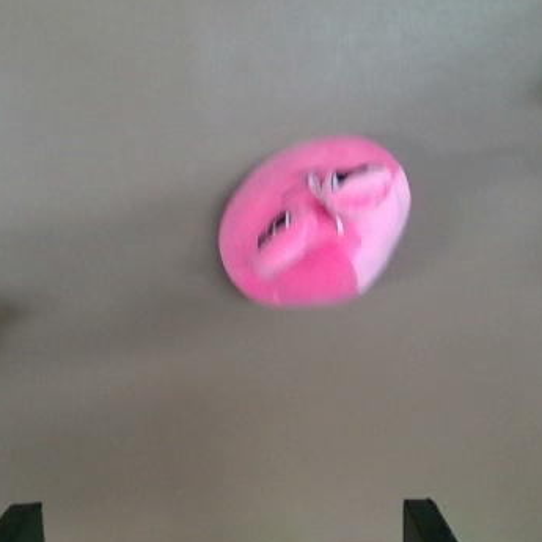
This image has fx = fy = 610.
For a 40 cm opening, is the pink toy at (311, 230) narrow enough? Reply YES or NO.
YES.
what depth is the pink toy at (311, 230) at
47.7 cm.
